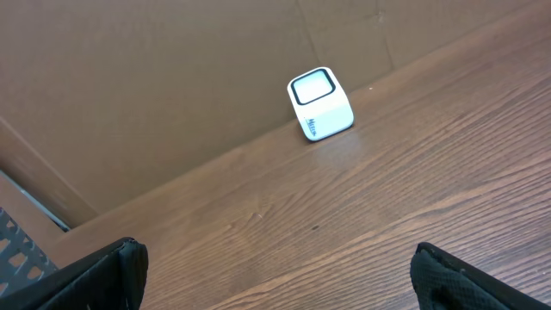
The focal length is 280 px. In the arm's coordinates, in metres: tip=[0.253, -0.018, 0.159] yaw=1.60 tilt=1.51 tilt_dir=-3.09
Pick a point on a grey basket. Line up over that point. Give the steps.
Grey basket: at (26, 263)
Going straight down, the gripper lands: below the picture
Offset right in the picture ≈ -0.280 m
Offset up in the picture ≈ 0.113 m
Picture right, in the arm's axes = (cos(yaw), sin(yaw)) = (cos(1.60), sin(1.60)) = (-0.029, 1.000)
Picture up, in the arm's axes = (-sin(yaw), cos(yaw)) = (-1.000, -0.029)
Move = offset right × picture right + offset up × picture up = -0.280 × (-0.029, 1.000) + 0.113 × (-1.000, -0.029) = (-0.105, -0.283) m
New position = tip + move = (0.253, -0.018) + (-0.105, -0.283) = (0.148, -0.301) m
Length of the move = √((-0.105)² + (-0.283)²) = 0.302 m
Lined up before moving (within 0.02 m)? 0.302 ≥ 0.02, so no
